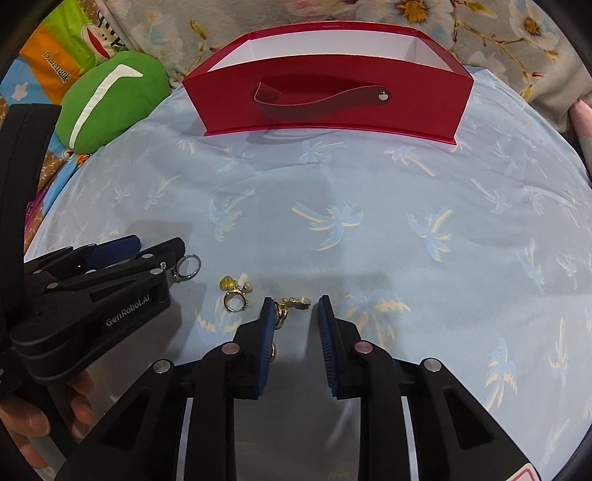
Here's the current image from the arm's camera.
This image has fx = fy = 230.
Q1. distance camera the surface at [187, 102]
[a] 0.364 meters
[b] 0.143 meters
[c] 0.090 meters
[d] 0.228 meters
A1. a

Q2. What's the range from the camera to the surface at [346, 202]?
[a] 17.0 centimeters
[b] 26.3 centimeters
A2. a

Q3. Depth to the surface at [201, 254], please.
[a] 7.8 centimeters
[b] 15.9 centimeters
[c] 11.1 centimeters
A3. b

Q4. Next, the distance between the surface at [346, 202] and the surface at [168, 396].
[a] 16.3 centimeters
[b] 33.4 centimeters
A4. a

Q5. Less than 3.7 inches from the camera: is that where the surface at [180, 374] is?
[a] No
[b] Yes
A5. b

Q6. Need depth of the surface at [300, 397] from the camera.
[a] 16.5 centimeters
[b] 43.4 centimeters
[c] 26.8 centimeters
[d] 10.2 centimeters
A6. d

